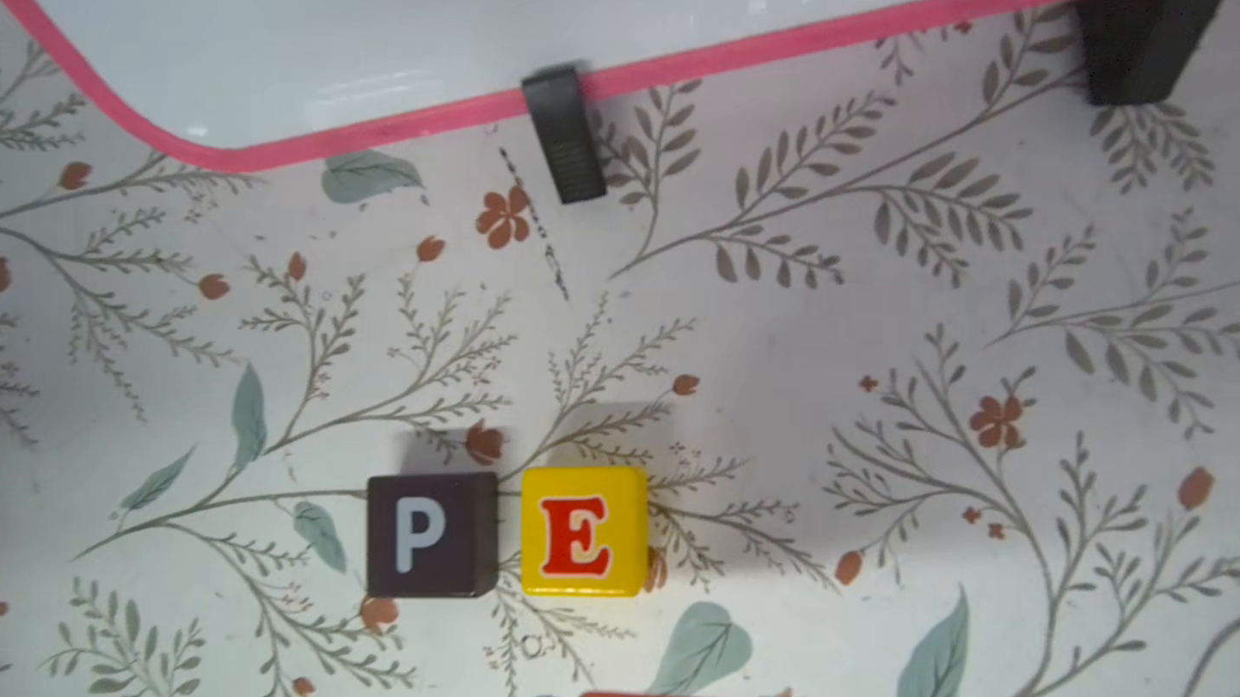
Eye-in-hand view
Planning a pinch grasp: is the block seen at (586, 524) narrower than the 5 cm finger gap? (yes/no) Yes
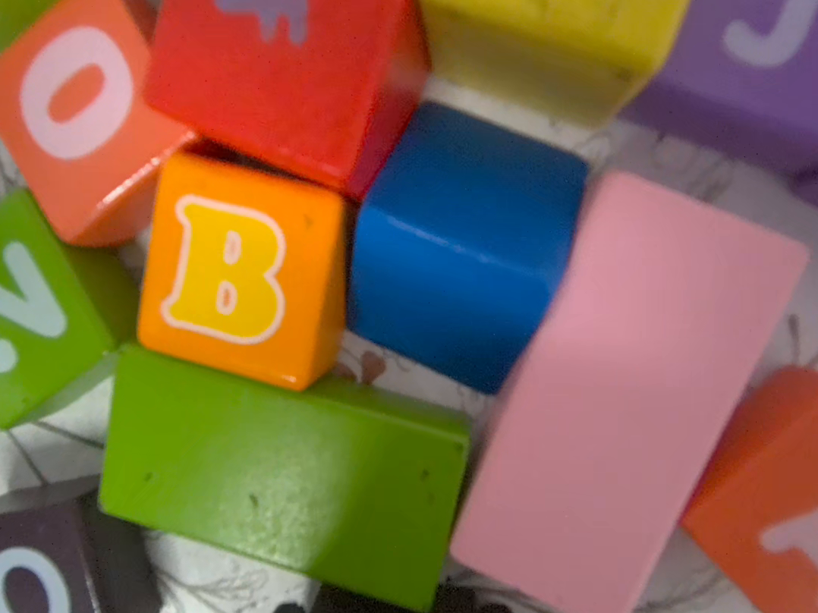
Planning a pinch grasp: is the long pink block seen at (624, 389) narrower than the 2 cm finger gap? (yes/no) No
